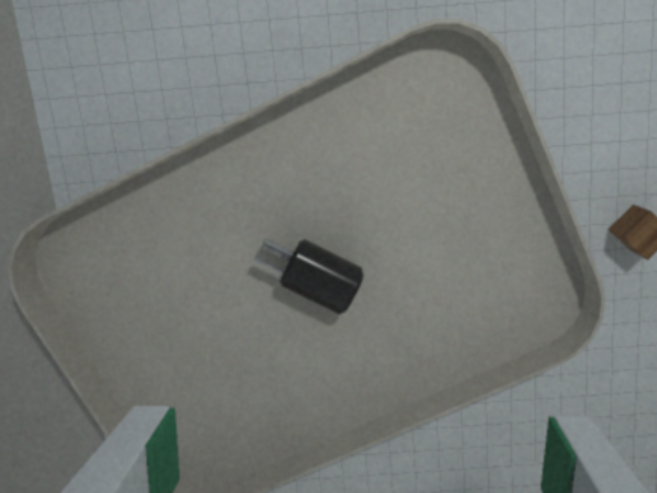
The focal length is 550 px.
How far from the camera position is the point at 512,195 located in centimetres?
32.5

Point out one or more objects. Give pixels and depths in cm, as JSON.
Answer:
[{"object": "plug", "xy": [316, 274], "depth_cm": 31.6}, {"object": "tray", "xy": [361, 186], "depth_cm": 33.0}, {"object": "block", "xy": [641, 232], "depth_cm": 30.7}]

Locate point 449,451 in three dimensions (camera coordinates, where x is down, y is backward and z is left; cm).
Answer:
(14.1, -37.6, -8.4)

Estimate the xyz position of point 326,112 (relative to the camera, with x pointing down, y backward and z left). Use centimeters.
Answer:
(-7.8, -32.0, 0.0)

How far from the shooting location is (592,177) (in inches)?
12.68

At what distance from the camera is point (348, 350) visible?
1.174ft

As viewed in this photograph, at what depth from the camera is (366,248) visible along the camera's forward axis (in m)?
0.340

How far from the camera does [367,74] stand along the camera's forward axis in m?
0.313

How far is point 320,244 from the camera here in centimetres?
34.1

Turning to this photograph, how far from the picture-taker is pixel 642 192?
0.322 m

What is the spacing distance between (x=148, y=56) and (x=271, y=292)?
15.7 cm

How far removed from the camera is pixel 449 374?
35.8 cm
